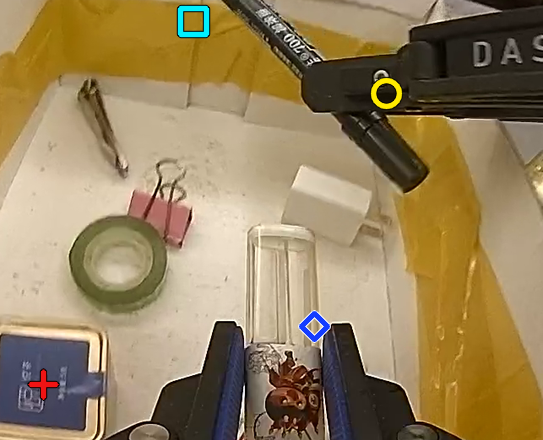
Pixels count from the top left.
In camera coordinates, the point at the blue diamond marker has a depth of 0.129 m.
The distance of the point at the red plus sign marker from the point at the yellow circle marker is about 0.150 m.
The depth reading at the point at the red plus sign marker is 0.161 m.
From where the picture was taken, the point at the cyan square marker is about 0.281 m away.
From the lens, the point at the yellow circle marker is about 0.155 m away.
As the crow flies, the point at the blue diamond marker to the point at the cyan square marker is 0.214 m.
